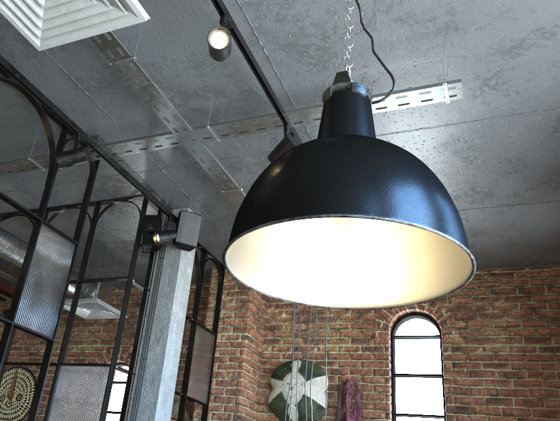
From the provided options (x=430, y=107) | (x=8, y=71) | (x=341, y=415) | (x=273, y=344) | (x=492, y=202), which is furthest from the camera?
(x=273, y=344)

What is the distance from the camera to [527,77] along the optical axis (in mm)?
2843

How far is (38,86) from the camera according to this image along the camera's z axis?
10.1 ft

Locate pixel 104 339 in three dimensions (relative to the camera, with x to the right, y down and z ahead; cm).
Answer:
(-183, 134, 586)

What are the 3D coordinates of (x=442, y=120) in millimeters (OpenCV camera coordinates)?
(856, -481, 3169)

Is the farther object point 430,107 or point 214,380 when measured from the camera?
point 214,380

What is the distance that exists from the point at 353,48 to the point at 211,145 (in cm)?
116

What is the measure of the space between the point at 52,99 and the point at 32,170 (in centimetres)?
67

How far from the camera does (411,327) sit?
197 inches

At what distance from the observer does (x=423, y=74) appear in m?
2.86

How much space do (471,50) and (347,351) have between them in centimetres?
297

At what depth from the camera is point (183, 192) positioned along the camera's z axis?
4.08 m

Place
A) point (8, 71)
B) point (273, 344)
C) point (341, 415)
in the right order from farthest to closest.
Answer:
point (273, 344), point (341, 415), point (8, 71)

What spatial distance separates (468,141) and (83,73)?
2141 mm

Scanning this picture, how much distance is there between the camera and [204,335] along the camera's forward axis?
15.8 feet

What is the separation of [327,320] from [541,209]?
78.5 inches

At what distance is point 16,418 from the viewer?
18.8 ft

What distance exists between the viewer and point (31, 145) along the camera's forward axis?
3.64 meters

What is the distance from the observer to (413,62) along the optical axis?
2.79 metres

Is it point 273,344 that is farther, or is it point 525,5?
point 273,344

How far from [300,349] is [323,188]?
420cm

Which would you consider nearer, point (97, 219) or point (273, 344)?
point (97, 219)

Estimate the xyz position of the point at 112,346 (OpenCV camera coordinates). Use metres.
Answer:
(-1.72, 1.39, 5.79)
